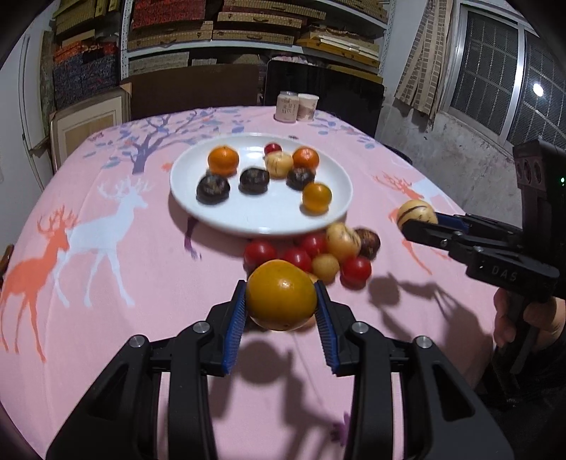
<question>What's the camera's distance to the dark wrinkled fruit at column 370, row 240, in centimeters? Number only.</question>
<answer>24.0</answer>
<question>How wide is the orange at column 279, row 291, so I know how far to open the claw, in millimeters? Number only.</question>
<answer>35</answer>
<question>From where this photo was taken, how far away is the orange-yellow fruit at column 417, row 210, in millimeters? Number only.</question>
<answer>154</answer>
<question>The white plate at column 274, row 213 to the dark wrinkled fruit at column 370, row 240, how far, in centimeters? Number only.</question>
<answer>12.2</answer>
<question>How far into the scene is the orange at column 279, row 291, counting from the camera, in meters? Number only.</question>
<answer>0.097</answer>
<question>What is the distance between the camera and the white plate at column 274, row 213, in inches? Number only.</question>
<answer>10.6</answer>
